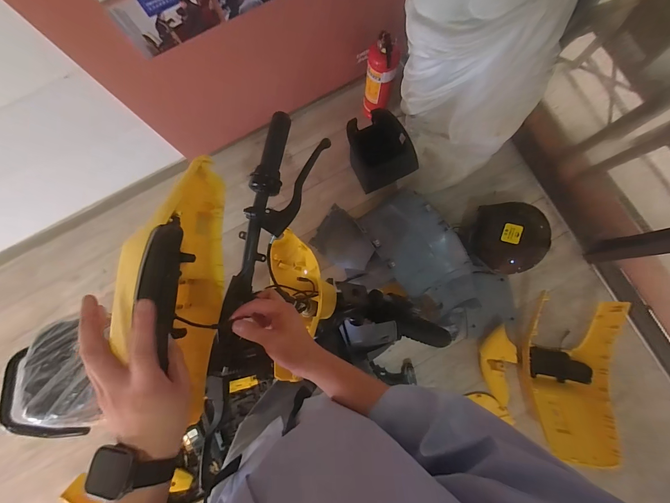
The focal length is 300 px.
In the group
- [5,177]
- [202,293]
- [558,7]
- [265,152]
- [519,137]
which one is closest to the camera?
[202,293]

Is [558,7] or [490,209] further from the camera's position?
[490,209]

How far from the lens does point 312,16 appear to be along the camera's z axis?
122.9 centimetres

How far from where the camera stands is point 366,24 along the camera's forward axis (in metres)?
1.246

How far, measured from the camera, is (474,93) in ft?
2.957

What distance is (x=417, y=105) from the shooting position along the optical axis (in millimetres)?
1113

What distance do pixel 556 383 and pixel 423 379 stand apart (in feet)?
1.987

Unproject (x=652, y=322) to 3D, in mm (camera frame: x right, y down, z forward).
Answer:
(1427, 318, 1361)

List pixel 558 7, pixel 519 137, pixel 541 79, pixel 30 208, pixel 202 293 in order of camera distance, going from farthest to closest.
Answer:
pixel 519 137, pixel 30 208, pixel 541 79, pixel 558 7, pixel 202 293

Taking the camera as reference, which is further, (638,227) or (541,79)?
(638,227)

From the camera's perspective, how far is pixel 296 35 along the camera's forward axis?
127.1 centimetres

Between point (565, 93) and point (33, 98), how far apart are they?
77.09 inches

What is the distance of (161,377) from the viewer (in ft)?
0.990

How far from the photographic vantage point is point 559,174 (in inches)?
57.75

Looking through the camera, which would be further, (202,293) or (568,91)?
(568,91)

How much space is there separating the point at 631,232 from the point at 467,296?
68.8cm

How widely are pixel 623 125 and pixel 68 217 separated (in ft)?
7.901

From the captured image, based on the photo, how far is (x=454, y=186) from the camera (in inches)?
57.23

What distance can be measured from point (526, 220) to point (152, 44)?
1516 millimetres

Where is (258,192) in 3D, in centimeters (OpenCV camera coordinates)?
(-13.0, -9.9, 51.2)

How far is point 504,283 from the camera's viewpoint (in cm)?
139.2

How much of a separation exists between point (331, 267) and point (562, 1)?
1.108 m

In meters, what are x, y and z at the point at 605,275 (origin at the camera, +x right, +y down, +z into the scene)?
(1.279, 0.116, 1.432)
